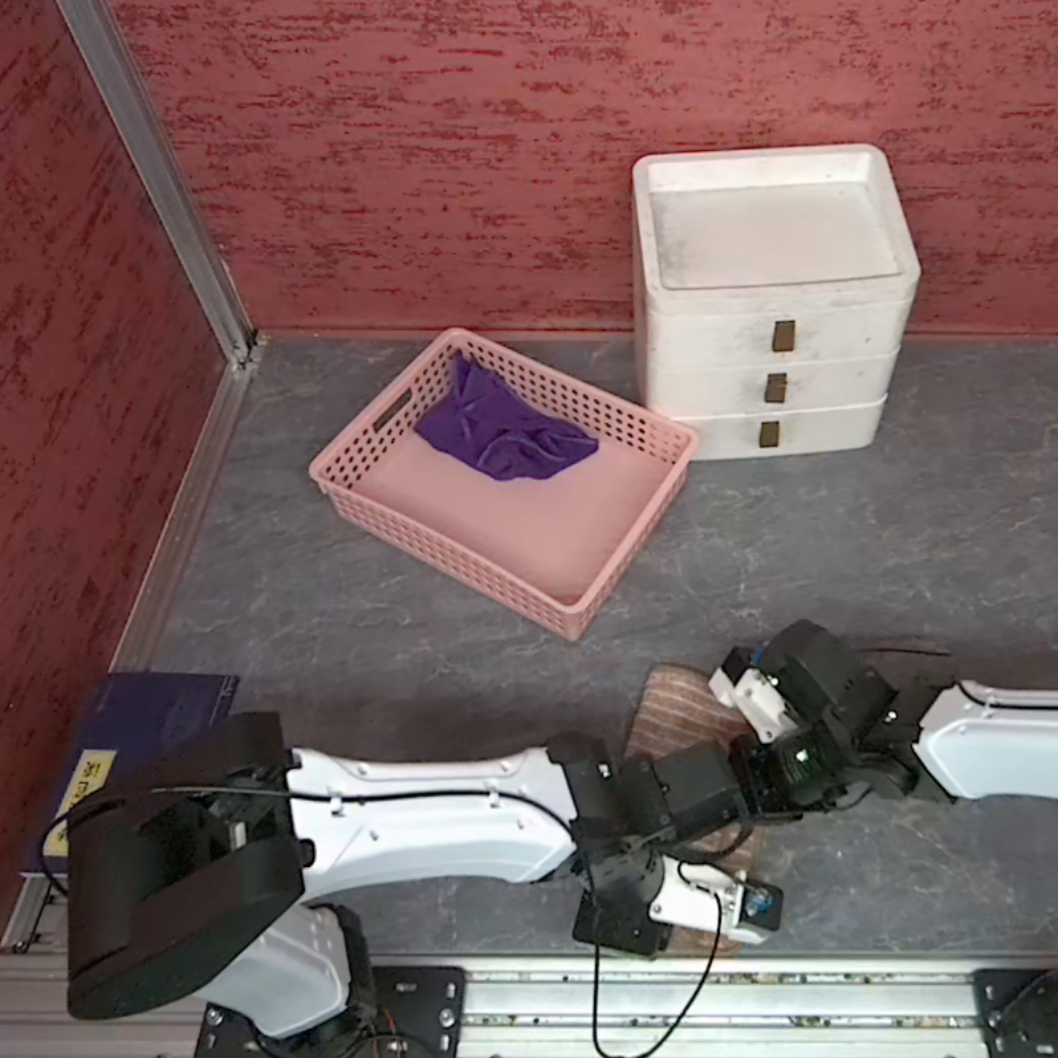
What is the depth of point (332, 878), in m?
0.459
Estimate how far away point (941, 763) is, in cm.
63.3
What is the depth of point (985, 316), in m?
1.247
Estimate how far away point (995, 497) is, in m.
1.091
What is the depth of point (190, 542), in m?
1.057
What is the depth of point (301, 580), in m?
1.011
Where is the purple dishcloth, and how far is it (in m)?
(485, 424), 1.100 m
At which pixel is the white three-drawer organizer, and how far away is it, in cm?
(768, 346), 97.7 cm
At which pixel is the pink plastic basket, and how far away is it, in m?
(554, 548), 1.039 m
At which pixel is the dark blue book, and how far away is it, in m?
(180, 711), 0.910 m
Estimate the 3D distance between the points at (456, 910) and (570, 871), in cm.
28.5
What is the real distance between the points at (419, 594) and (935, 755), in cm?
57.0
